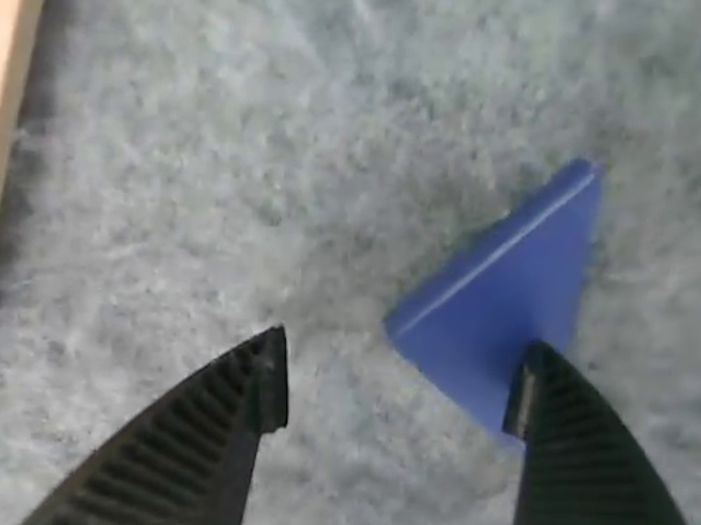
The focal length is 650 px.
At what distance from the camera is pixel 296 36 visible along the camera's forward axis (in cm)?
10.3

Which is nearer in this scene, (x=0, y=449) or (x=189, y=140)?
(x=189, y=140)

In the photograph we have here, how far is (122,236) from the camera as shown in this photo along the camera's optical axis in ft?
0.387

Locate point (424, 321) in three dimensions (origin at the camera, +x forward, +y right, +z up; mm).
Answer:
(119, 13, -11)

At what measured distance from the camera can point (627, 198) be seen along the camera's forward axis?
0.387ft

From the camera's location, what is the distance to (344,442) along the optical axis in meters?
0.141

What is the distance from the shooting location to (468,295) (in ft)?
0.385

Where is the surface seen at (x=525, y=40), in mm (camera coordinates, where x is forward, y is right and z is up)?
(105, 28, 36)

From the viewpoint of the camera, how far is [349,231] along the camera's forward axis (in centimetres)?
12.0

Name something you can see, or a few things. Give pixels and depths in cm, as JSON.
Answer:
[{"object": "loose blue triangle", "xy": [511, 276], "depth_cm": 11.7}]

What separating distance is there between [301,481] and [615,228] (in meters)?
0.083

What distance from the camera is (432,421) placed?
140 mm

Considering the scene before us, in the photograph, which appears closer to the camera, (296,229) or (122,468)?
(122,468)

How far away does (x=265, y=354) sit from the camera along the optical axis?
0.371 ft

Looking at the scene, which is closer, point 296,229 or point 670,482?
point 296,229

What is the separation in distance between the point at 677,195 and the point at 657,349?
33 mm

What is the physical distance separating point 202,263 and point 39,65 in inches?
1.72
